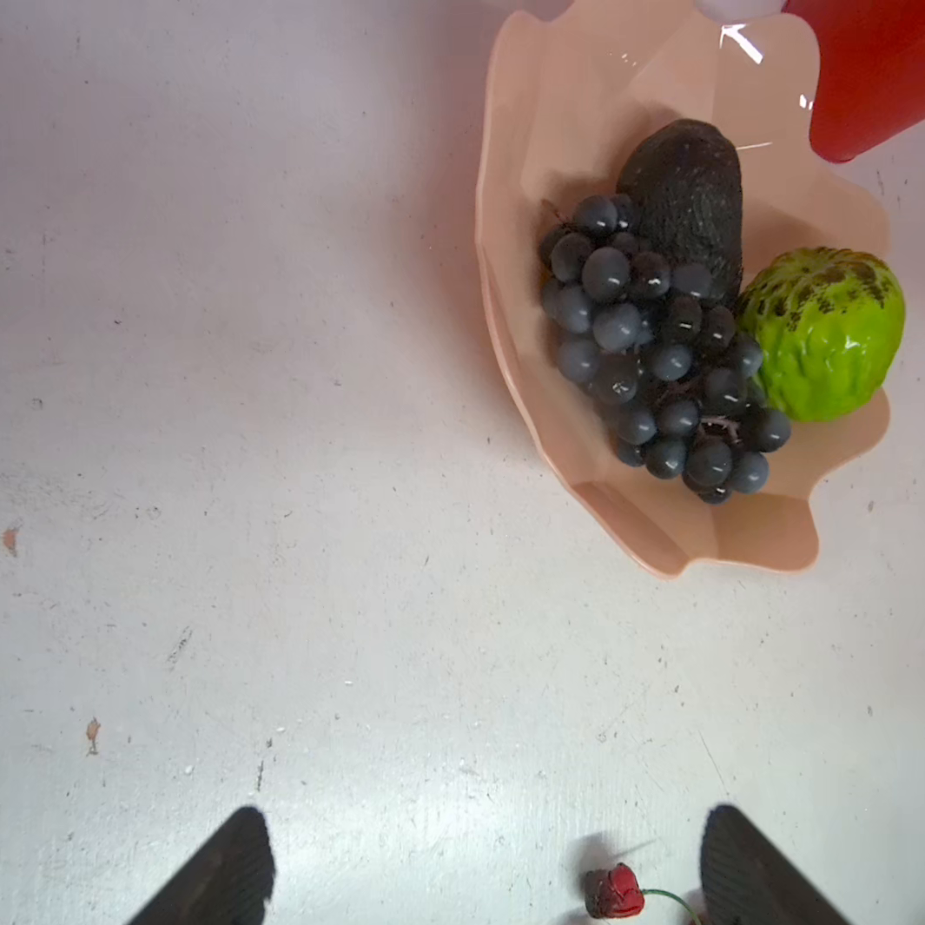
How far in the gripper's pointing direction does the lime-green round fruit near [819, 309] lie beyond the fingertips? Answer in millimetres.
199
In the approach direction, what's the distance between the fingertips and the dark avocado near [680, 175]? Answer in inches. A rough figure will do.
9
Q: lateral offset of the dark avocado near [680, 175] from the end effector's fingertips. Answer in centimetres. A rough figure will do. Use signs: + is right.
9
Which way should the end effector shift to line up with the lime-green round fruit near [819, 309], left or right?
right
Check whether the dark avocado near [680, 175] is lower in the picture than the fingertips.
no
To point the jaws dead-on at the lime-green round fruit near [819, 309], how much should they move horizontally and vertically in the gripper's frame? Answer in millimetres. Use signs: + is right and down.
(148, -48)
